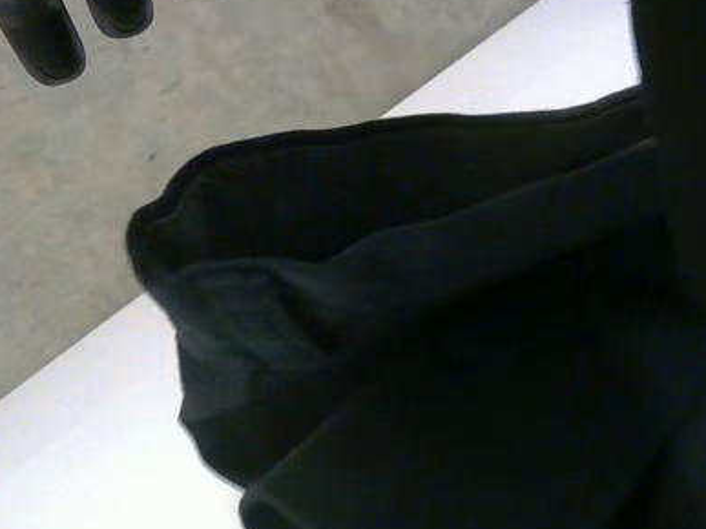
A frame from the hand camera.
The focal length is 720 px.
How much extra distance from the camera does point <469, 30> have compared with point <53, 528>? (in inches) Estimated 11.8 in.
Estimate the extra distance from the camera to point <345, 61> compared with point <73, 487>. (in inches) Roughly 9.1 in.
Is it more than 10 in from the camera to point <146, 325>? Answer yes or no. Yes
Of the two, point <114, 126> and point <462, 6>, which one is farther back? Farther: point <462, 6>
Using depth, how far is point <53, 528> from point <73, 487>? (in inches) 1.3 in
